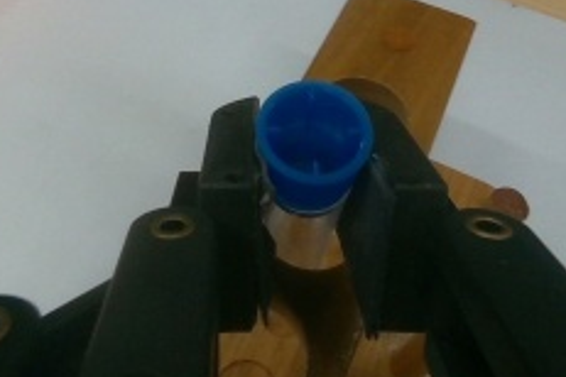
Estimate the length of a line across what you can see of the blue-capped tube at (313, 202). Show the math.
True span ≈ 3.4 cm
Edge pixels: (313, 82), (313, 268)
Apparent span = 268 - 82 = 186 px
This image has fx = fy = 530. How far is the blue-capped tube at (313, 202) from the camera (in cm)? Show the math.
Depth = focal length · true span / apparent span = 530 · 3.4 / 186 = 9.7 cm
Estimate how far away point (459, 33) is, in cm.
14.3
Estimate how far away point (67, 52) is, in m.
0.25
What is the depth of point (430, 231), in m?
0.07
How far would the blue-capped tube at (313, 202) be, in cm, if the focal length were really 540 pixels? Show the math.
Depth = focal length · true span / apparent span = 540 · 3.4 / 186 = 9.9 cm
